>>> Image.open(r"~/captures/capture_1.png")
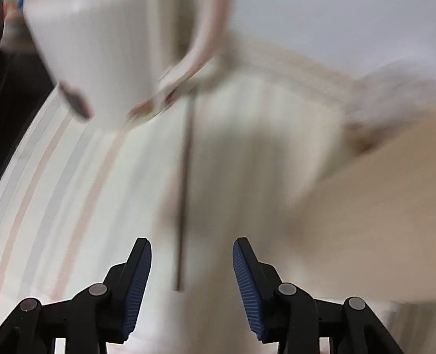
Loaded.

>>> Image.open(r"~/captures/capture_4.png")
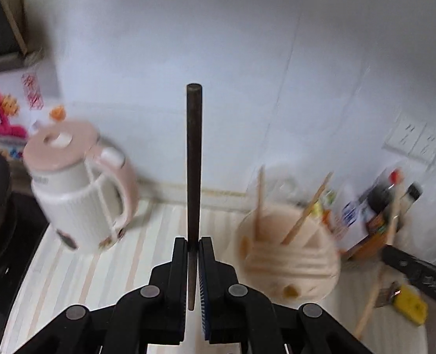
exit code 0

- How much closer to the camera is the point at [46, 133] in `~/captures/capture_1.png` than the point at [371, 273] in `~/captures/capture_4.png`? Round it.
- 10 in
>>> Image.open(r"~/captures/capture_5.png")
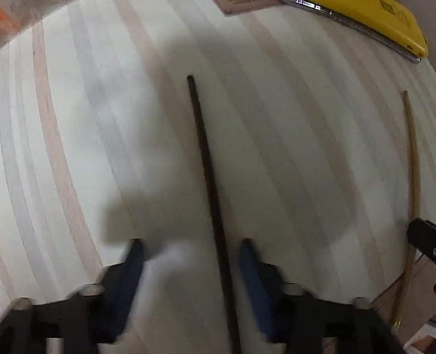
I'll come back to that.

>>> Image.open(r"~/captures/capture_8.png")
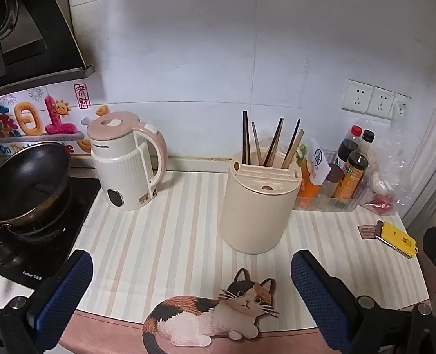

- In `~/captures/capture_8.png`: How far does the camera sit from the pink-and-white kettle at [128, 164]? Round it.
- Roughly 21 in
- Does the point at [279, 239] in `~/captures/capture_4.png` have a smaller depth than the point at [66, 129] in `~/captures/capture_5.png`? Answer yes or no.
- No
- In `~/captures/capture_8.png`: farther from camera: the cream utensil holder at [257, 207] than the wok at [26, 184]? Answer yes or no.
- No
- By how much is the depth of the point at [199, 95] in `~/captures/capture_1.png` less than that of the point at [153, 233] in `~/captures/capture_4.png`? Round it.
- 7 in
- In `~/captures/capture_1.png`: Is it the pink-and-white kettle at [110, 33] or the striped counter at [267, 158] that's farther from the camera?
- The striped counter
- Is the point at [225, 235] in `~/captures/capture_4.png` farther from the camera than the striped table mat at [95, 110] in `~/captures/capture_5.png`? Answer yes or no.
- Yes
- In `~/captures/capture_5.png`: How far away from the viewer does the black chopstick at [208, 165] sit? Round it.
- Roughly 6 in
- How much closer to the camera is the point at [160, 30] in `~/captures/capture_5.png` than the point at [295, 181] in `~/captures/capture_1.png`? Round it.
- 5 in
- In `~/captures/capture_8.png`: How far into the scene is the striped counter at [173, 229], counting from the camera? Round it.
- Roughly 23 in
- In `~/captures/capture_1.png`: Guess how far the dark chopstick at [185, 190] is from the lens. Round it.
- Roughly 10 in
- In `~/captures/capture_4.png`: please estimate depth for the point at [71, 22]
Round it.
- Roughly 11 in
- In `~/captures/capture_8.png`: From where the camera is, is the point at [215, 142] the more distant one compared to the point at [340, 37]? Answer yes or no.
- Yes
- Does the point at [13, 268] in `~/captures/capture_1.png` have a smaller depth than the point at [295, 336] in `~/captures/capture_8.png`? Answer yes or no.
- Yes
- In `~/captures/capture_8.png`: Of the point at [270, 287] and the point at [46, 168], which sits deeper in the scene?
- The point at [46, 168]
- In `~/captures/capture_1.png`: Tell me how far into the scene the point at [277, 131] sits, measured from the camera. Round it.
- Roughly 12 in
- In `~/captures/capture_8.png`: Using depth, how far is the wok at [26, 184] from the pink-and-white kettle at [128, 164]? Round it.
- Roughly 15 in
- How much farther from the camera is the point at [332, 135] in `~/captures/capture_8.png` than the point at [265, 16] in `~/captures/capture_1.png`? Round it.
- 16 in
